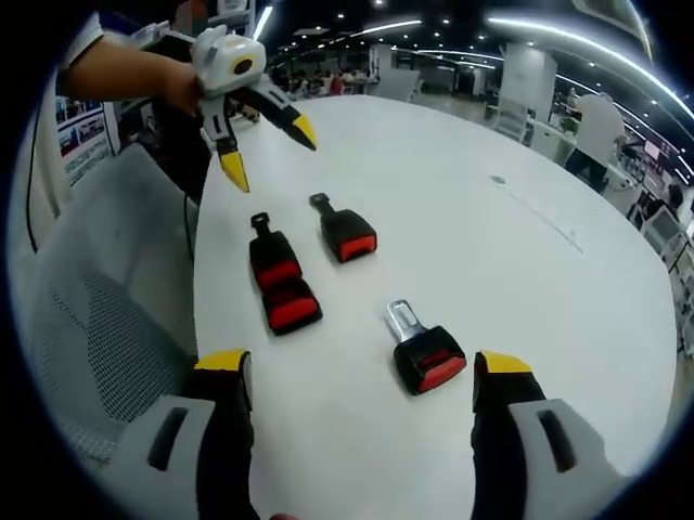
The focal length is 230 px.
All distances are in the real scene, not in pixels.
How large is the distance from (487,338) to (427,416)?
102 mm

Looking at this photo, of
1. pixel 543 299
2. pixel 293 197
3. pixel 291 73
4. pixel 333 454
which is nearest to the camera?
pixel 333 454

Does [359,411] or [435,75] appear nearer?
[359,411]

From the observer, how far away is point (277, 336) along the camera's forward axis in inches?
7.92

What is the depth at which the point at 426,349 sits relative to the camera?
0.546 ft

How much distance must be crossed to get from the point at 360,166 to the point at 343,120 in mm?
465

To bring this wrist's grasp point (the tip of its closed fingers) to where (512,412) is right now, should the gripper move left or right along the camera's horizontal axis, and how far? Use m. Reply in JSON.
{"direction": "right", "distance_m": 0.048}

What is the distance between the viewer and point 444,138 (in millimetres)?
639

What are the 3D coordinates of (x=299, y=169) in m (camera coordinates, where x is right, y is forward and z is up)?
(-0.117, 0.463, 0.196)

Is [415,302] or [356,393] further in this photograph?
[415,302]

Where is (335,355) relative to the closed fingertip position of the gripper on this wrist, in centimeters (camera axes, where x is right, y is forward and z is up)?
(-2.0, 6.5, -2.3)

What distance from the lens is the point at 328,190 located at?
39.7 centimetres

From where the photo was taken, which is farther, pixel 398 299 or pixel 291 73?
pixel 291 73

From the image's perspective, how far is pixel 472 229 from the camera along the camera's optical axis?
1.077 ft

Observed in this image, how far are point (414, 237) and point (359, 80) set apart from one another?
14.241 feet

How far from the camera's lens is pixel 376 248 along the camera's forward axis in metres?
0.28

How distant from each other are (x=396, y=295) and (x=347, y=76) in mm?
4430

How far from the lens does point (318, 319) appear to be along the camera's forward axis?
0.686 feet

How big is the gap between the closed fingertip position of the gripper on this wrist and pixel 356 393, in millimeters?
62

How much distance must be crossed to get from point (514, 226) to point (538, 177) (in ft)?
1.37

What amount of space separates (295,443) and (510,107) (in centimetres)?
349.0

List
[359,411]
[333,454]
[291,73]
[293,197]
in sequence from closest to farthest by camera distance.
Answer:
[333,454]
[359,411]
[293,197]
[291,73]

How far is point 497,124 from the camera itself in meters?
2.26

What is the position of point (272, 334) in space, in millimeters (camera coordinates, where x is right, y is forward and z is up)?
(-77, 203, -71)

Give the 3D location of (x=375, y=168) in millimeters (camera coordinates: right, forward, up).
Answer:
(46, 457, 193)

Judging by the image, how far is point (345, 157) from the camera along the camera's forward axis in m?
0.50

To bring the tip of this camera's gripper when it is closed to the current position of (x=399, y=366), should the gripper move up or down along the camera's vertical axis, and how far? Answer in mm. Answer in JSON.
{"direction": "down", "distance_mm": 25}
